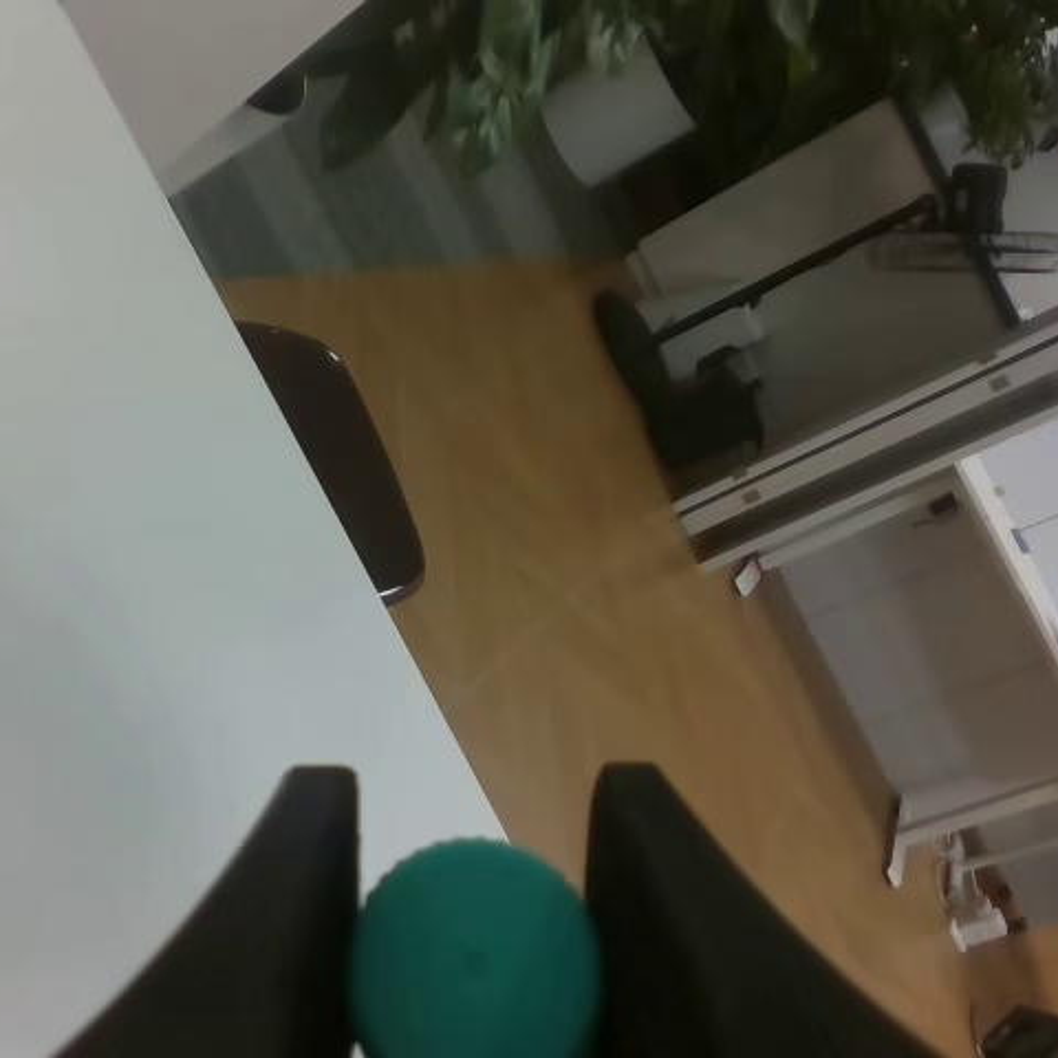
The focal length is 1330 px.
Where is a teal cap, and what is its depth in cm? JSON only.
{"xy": [472, 973], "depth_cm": 10.2}
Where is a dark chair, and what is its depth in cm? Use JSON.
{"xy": [344, 477], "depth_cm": 121.2}
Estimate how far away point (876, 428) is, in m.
3.691
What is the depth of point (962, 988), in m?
3.916
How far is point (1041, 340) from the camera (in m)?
3.454
